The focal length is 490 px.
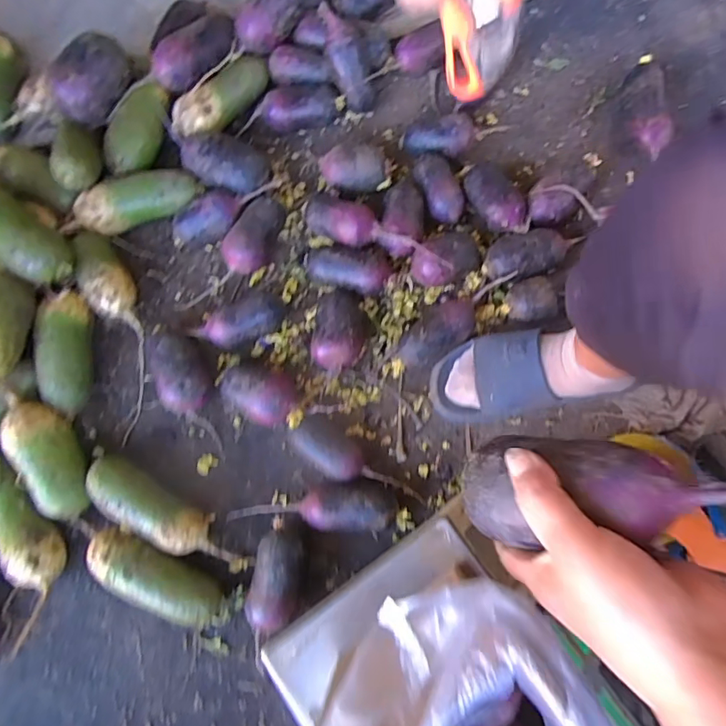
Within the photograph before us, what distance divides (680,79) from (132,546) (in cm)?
100.2

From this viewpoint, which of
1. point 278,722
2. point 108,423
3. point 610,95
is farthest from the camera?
point 610,95

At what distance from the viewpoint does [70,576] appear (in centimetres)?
60.9

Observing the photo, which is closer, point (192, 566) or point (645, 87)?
point (192, 566)

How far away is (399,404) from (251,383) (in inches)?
7.59

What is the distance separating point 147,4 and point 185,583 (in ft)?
2.91

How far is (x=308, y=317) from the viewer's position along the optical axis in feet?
2.21

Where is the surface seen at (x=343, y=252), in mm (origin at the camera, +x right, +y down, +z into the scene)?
(-25, -142, 630)

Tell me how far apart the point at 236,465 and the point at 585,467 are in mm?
478

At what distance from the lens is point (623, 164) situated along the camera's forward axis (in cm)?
69.9

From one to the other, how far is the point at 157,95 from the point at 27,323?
1.221ft

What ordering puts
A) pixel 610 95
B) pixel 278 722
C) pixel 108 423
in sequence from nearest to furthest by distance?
pixel 278 722, pixel 108 423, pixel 610 95

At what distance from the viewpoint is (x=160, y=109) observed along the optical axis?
69.8 cm

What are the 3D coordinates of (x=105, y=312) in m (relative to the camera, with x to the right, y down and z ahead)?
(-0.339, -0.066, 0.643)

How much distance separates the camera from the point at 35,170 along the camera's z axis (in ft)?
2.25

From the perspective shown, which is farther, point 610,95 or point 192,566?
point 610,95

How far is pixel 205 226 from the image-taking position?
2.199 ft

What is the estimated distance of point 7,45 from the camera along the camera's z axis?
28.78 inches

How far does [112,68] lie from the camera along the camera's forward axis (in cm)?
65.3

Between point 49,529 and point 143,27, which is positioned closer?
point 49,529

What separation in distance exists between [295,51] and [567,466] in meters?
0.71

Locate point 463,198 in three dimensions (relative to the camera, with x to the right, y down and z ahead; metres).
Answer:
(0.138, -0.225, 0.669)

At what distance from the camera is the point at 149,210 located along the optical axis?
67.8 centimetres
